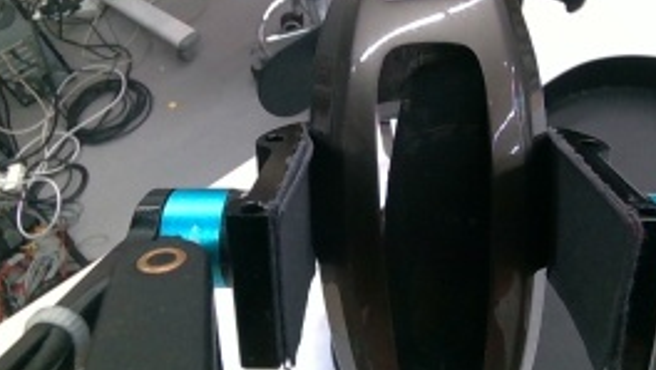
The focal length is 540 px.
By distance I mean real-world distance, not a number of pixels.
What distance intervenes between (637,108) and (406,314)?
1.095 ft

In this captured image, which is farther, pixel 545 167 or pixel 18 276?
pixel 18 276

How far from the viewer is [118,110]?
1462 mm

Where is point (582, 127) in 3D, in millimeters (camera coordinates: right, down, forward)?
(172, -38, 348)

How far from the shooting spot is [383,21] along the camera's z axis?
0.081 meters

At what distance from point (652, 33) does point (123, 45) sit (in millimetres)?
1532

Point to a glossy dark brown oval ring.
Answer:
(433,93)

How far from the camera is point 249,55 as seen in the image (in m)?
1.505

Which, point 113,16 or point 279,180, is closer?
point 279,180

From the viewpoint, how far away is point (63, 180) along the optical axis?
1.359m

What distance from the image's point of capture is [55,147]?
1.409 meters

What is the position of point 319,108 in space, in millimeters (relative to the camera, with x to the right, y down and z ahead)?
(-1, -12, 86)

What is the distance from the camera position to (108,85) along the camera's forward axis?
4.982 feet

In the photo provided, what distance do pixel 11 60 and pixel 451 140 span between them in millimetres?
1619

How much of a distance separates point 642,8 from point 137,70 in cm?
140.5

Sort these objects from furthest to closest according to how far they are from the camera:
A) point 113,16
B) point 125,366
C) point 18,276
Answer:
point 113,16 → point 18,276 → point 125,366

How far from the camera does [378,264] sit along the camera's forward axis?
86 mm

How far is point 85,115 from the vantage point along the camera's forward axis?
1474mm
